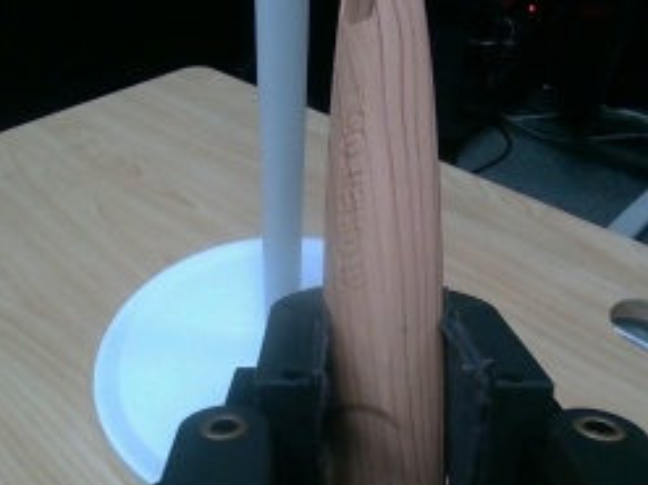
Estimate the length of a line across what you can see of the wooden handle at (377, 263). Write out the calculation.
Real size ~ 2.0 cm
Opposite edges: (326, 263), (442, 263)
Apparent size = 442 - 326 = 116 px
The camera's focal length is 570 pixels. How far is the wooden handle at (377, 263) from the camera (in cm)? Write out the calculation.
Depth = focal length * real size / apparent size = 570 * 2.0 / 116 = 9.8 cm
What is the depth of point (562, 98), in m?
1.878
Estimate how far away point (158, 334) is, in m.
0.333
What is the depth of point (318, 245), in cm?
41.3
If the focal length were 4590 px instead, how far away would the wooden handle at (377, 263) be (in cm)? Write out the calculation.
Depth = focal length * real size / apparent size = 4590 * 2.0 / 116 = 79.1 cm
